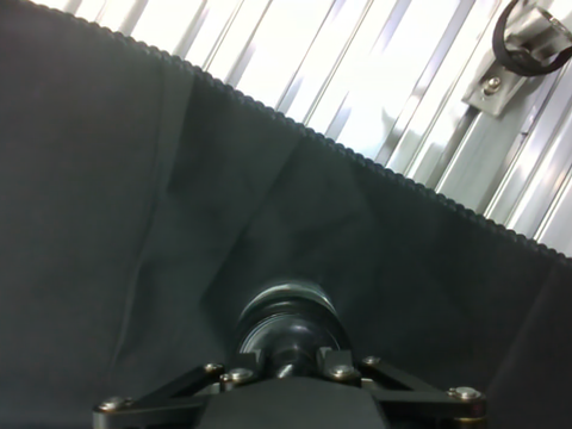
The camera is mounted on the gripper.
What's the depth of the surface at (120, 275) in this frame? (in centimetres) ~37.9cm
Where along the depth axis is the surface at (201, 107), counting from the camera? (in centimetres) ~37.6cm
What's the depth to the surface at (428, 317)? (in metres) ~0.382m
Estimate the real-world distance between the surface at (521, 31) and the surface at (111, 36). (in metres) ~0.269m
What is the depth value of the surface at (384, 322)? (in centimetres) ~38.2cm
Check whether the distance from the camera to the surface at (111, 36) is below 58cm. Yep
